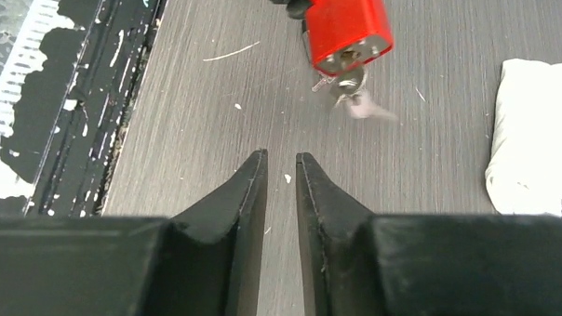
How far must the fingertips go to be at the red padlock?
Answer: 2.4 in.
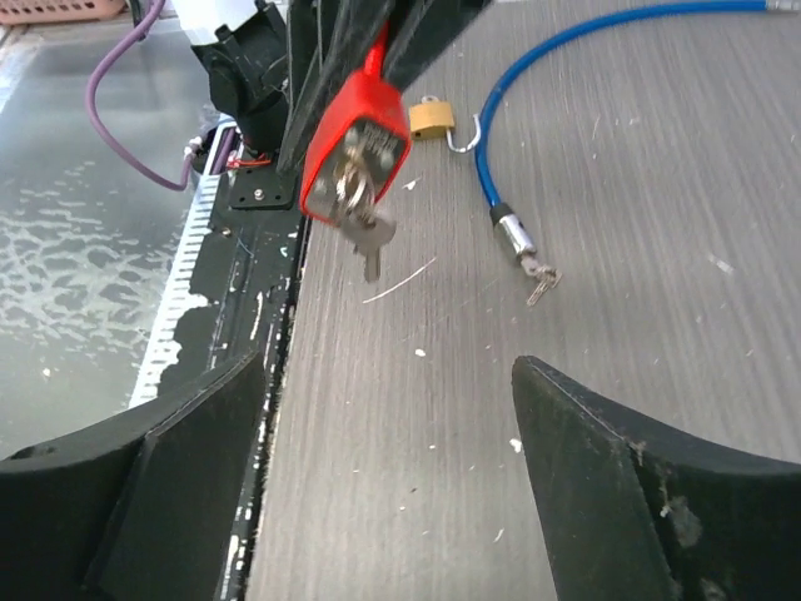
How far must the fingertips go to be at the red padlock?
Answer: 2.7 in.
